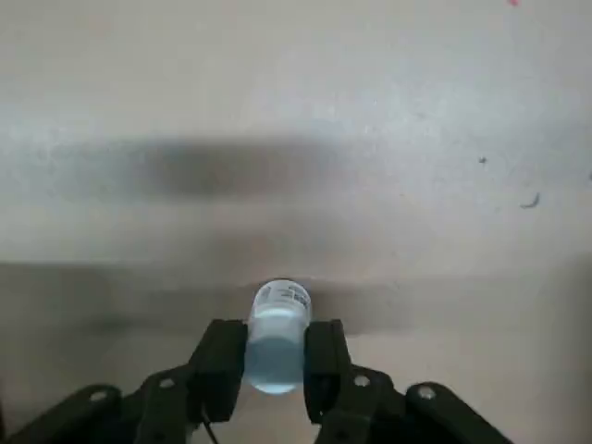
Prompt: Tell me the distance from the viewpoint to the spot at column 240, row 105. Use inches. Round it. Answer in JSON.
Response: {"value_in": 7}

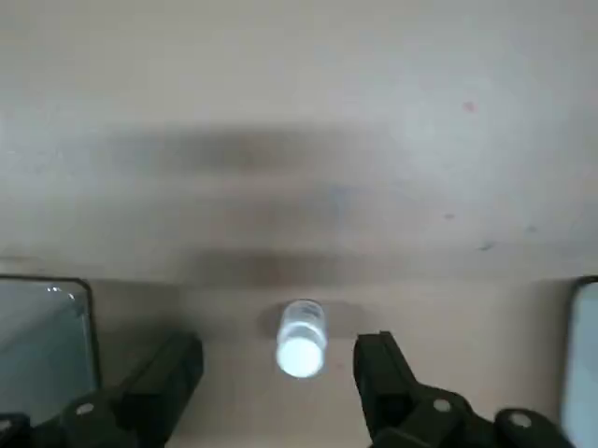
Prompt: Tell me the distance from the viewpoint to the bottle at pixel column 301, row 340. Use inches. Round it. Answer in JSON.
Response: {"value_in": 9}

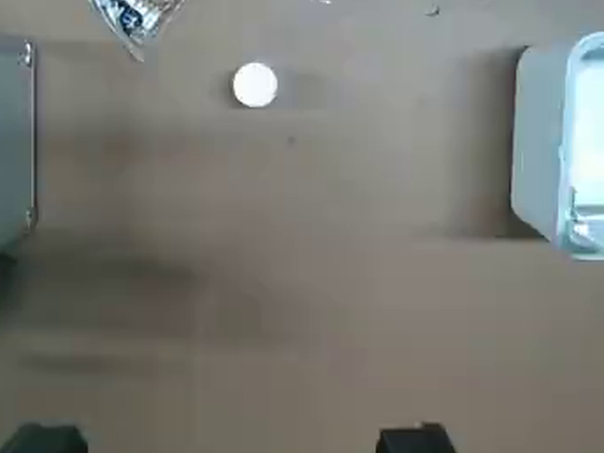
Prompt: Tell me the distance from the viewpoint to the small white medicine bottle at pixel column 255, row 86. Use inches. Round it. Answer in JSON.
Response: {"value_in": 21}

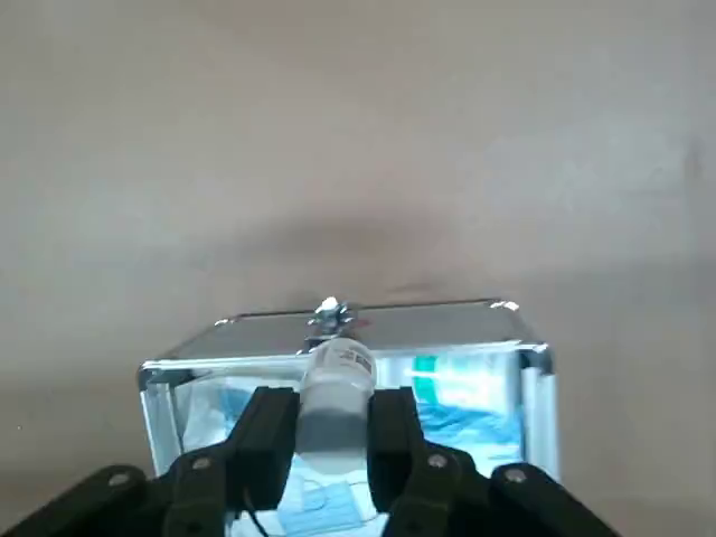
Prompt: Tell me the distance from the viewpoint to the open silver medical kit at pixel column 510, row 369. Use inches. Round it. Answer in JSON.
Response: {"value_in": 9}

